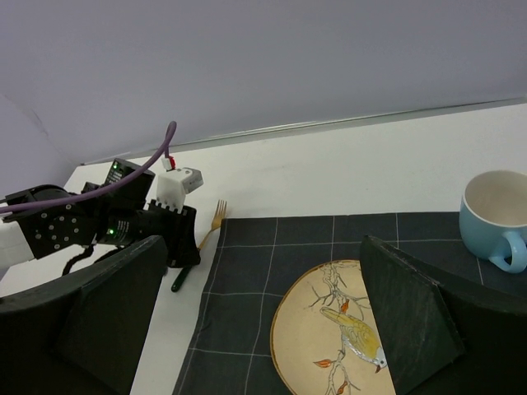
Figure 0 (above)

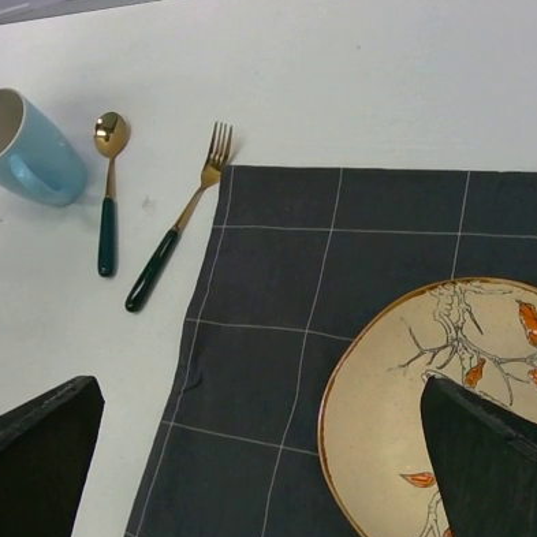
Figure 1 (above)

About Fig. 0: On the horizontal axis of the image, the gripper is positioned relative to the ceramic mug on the left.
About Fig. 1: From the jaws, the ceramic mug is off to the left as seen in the photo.
